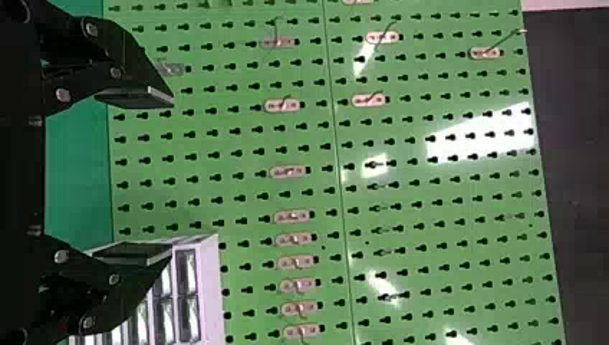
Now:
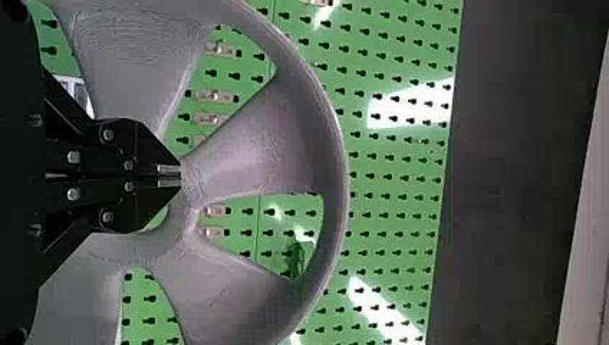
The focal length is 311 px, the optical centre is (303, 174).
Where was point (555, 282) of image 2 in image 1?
out of view
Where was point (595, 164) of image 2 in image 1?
out of view
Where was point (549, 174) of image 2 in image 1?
out of view
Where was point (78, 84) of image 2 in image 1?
[178, 250]
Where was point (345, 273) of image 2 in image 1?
out of view
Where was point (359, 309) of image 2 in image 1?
out of view
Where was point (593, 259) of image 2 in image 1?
out of view
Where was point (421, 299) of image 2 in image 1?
out of view
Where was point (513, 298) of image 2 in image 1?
out of view
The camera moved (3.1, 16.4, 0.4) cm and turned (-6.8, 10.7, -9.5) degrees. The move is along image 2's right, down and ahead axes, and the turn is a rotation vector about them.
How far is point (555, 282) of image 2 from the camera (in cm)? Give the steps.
Match in image 1: out of view, so can't triangulate
Estimated depth: about 106.6 cm
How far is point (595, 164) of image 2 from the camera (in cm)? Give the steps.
Match in image 1: out of view, so can't triangulate
Estimated depth: about 112.3 cm
